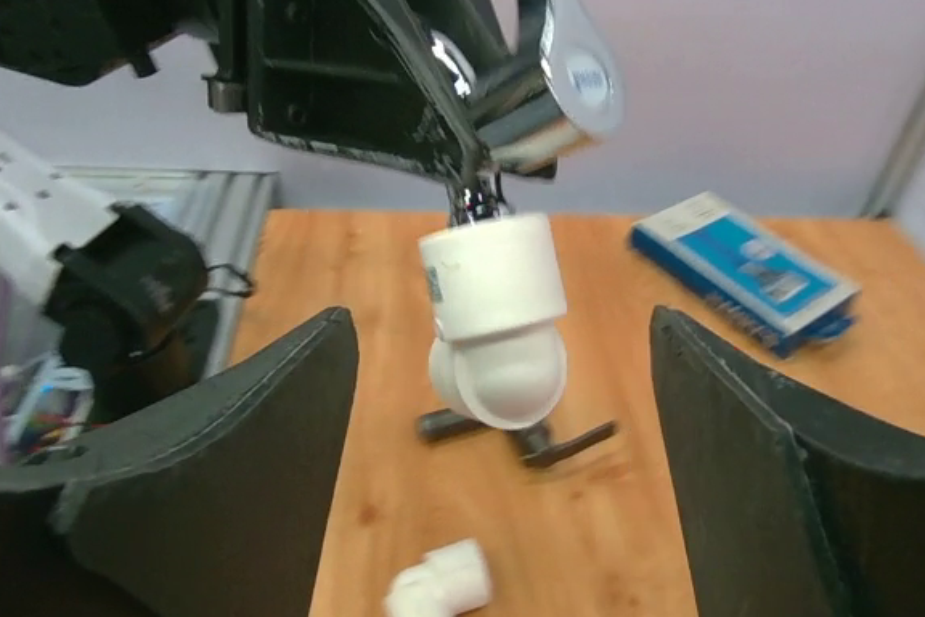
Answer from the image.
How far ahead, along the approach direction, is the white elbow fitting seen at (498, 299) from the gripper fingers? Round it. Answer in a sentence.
Counting only the direction the gripper points, the white elbow fitting seen at (498, 299) is ahead of the jaw tips by 0.02 m.
